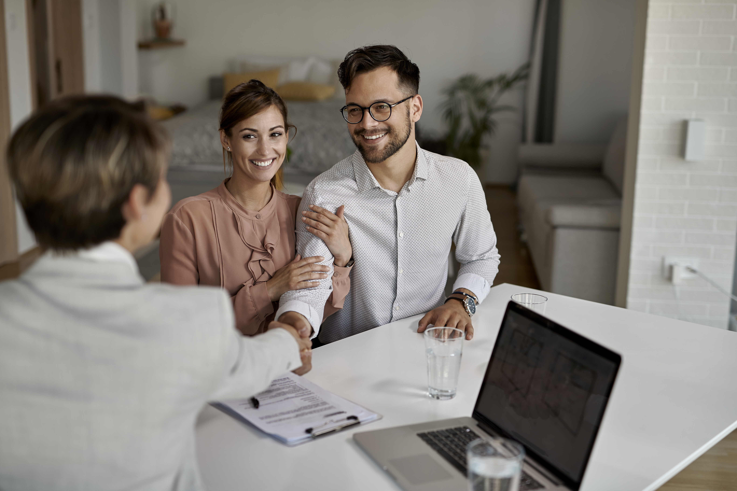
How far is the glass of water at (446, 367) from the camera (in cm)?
122.5
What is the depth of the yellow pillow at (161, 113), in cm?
639.8
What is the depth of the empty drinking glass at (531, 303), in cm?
155.2
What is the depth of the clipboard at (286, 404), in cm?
115.4
